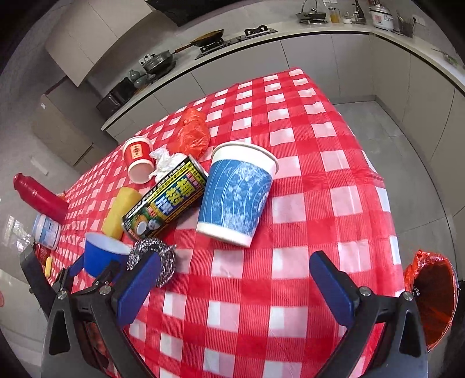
> To make the blue-and-white paper cup near column 235, row 195 as far from the camera as the red cup near column 138, row 158, which way would the blue-and-white paper cup near column 235, row 195 need to move, toward the camera or away from the camera?
away from the camera
> In pixel coordinates, is x of the blue-and-white paper cup near column 235, row 195 minus x of the red cup near column 138, row 158 negative or positive?
positive
